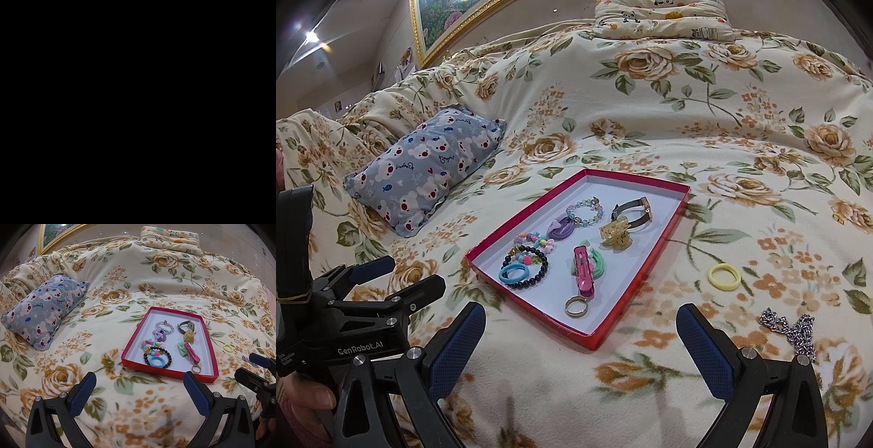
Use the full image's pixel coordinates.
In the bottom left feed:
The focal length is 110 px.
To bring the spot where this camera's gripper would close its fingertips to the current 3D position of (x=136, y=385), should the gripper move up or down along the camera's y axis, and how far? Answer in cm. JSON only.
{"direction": "down", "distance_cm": 4.7}

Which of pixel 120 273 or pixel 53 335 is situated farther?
pixel 120 273

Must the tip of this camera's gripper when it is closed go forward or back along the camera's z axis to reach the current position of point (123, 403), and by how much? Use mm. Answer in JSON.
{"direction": "forward", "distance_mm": 30}

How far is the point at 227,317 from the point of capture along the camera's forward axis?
0.399 metres

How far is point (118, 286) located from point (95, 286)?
16.1cm

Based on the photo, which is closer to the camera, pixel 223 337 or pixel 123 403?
pixel 123 403

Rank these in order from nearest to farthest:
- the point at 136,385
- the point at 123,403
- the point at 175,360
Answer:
the point at 123,403
the point at 136,385
the point at 175,360

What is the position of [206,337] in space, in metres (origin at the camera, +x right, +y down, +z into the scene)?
(0.204, -0.012, 0.280)

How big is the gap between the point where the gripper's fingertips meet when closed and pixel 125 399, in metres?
0.080

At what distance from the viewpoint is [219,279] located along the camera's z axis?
1.604ft

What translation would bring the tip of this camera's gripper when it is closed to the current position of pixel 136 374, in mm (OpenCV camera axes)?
(-6, 34, 91)

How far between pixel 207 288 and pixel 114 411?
2.552 feet

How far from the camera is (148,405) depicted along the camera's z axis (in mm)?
151

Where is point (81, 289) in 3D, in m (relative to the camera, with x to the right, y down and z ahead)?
(-0.394, -0.354, 0.568)

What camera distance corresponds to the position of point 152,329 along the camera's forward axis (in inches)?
13.28

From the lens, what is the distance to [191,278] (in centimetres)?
53.0

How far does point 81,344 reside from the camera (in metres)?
0.329

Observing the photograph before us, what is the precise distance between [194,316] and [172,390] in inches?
12.82

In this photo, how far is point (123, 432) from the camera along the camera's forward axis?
4.54 inches

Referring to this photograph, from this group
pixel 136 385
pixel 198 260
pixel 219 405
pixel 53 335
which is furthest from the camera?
pixel 198 260

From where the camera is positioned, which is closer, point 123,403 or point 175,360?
point 123,403

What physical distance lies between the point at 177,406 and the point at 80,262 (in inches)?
37.02

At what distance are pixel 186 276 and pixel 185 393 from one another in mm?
661

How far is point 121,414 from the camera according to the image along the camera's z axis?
141 millimetres

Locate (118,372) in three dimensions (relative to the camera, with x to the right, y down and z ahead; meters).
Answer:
(-0.049, 0.072, 0.238)

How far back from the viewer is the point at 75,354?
294mm

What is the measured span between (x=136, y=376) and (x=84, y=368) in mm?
150
